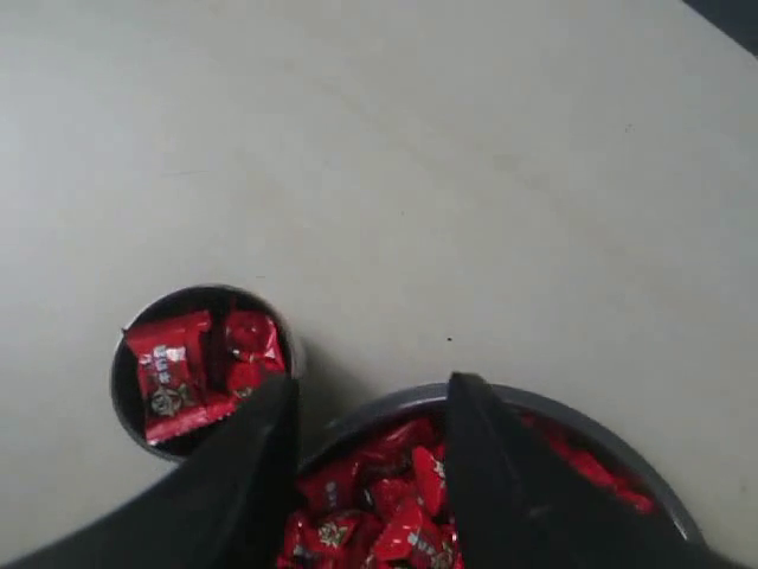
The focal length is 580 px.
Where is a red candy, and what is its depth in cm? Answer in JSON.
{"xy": [164, 346], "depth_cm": 21.4}
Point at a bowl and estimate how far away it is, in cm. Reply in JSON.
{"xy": [217, 299], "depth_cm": 22.9}
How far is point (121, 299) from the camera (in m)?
0.30
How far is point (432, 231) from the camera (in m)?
0.32
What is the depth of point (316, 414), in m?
0.29
